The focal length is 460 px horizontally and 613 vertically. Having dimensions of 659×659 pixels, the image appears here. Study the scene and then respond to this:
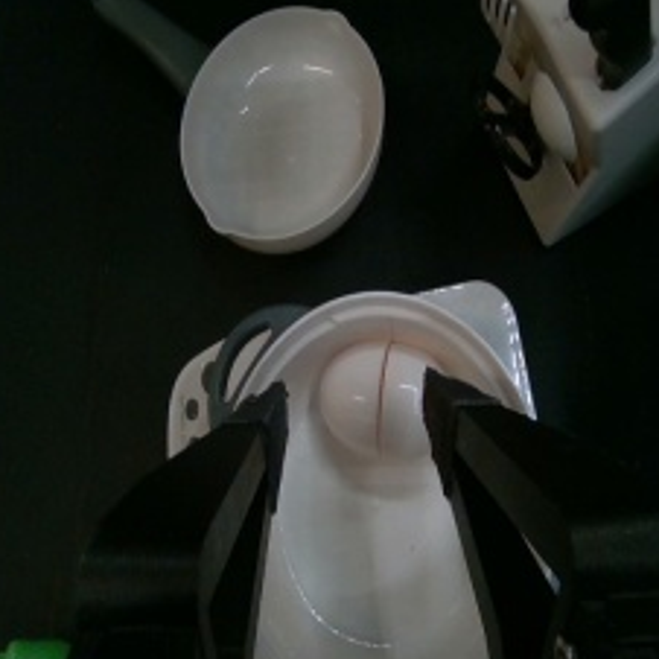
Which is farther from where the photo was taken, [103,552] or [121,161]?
[121,161]

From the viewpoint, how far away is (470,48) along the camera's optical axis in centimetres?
29.5

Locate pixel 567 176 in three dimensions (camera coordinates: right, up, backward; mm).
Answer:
(112, 54, -215)

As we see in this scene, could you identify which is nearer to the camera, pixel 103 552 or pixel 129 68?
pixel 103 552

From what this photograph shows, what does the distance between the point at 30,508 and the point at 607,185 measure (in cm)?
31.8

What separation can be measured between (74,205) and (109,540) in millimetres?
257

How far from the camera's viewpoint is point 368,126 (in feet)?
0.88

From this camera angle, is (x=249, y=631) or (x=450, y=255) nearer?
(x=249, y=631)

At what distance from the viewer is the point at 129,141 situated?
293 mm

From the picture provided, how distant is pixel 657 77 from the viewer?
0.16 meters

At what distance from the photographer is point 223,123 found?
0.28m

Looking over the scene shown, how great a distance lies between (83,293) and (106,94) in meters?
0.10

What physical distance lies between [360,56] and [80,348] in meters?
0.20

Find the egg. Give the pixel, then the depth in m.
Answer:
(365,415), 0.183 m

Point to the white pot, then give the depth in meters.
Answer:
[354,599], 0.191 meters

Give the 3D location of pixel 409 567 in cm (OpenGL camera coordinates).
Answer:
(3.4, -7.5, -19.1)

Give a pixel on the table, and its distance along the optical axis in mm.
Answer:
(77,351), 260 mm

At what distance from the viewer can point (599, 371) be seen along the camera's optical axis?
0.787ft

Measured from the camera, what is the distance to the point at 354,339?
0.18 metres

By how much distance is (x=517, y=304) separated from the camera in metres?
0.25
